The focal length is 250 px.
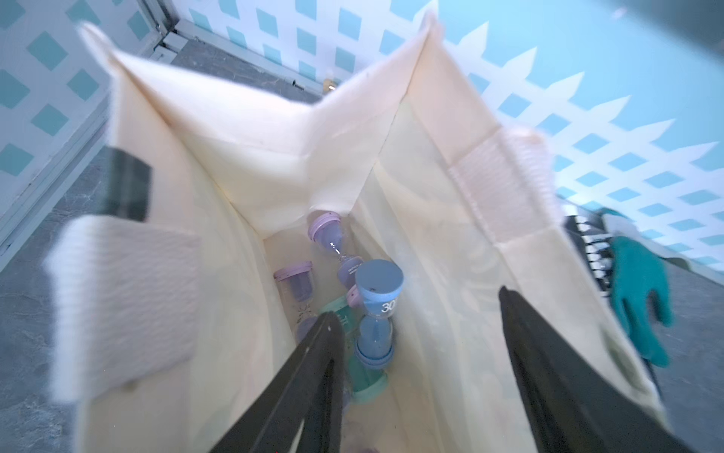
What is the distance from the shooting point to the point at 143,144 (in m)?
0.079

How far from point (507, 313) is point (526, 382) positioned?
2.0 centimetres

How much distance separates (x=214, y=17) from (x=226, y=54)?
4.6 cm

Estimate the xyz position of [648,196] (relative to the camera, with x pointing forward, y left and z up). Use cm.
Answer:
(39.8, -45.8, 3.9)

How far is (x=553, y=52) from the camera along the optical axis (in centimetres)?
27.7

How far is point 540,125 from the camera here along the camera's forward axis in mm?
352

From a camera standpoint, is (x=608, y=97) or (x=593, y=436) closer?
(x=593, y=436)

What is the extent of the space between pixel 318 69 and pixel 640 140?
0.457 meters

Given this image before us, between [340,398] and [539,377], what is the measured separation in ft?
0.196

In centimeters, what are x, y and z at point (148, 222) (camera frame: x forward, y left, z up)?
(7.6, 6.3, 0.0)

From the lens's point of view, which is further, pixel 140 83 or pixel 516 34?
pixel 516 34

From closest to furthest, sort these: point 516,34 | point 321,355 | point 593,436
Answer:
1. point 593,436
2. point 321,355
3. point 516,34

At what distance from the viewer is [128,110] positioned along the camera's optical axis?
76 mm

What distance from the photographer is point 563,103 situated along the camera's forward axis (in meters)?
0.318

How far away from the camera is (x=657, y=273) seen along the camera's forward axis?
0.411m

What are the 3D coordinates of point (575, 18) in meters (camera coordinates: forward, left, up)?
(0.250, -0.215, 0.189)

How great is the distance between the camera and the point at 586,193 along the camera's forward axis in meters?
0.430

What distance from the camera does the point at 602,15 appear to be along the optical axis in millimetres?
243

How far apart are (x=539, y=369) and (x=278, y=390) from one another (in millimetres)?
68

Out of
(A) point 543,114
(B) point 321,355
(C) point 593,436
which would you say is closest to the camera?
(C) point 593,436

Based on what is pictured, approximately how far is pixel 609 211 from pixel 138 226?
24.60 inches

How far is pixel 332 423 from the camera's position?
8.1 centimetres
